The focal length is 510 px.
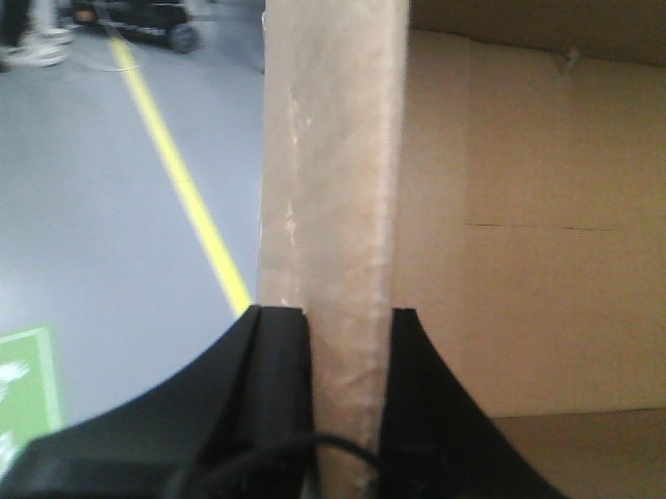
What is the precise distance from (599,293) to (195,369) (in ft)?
1.192

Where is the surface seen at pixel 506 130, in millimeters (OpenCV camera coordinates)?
(128, -66, 357)

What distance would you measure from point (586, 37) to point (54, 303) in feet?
4.965

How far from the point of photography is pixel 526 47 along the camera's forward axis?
1.180 feet

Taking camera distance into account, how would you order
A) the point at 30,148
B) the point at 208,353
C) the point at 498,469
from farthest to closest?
the point at 30,148 > the point at 208,353 > the point at 498,469

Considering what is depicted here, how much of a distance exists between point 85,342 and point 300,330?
4.809 feet

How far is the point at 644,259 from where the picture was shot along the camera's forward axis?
384 mm

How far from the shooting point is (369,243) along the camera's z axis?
9.2 cm

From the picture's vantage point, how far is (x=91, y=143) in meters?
1.804

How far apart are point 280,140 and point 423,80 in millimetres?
175

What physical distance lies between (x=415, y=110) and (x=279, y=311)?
0.252 meters

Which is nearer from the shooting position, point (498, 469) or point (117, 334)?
point (498, 469)

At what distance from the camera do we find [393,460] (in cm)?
7.4

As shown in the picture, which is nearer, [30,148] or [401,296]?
[401,296]

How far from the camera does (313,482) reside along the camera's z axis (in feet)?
0.301

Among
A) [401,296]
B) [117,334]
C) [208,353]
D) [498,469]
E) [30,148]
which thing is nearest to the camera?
[498,469]

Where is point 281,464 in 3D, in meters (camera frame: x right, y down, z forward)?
(-0.006, 0.036, 0.078)

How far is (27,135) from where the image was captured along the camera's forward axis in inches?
74.54

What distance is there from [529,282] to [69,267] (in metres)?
1.405

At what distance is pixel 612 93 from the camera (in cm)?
37.9

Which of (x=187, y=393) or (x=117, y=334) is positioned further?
(x=117, y=334)

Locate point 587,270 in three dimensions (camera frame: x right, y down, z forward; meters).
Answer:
(0.190, 0.032, 0.371)

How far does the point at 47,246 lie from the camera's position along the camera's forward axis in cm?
154.3
